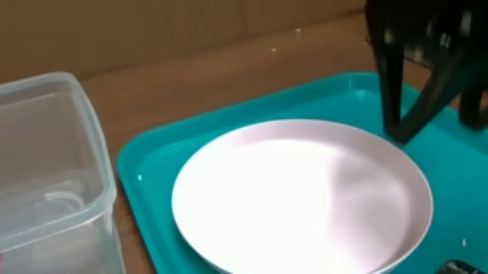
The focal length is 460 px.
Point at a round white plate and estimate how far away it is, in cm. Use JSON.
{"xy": [302, 200], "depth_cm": 35.2}
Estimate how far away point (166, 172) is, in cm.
40.6
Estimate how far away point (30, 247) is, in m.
0.208
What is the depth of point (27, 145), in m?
0.369
